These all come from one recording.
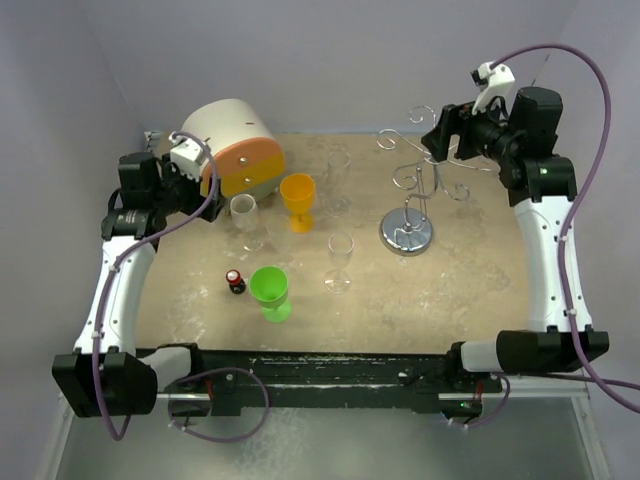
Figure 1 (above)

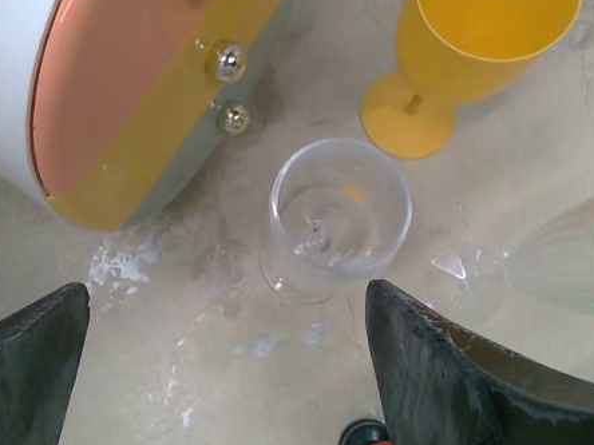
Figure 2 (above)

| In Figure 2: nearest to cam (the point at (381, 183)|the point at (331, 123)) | point at (381, 183) |
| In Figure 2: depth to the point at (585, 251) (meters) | 0.208 |
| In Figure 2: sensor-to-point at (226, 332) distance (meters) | 0.380 |
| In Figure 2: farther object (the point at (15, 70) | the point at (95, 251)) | point at (95, 251) |
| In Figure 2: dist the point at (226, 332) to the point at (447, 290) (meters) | 0.166 |
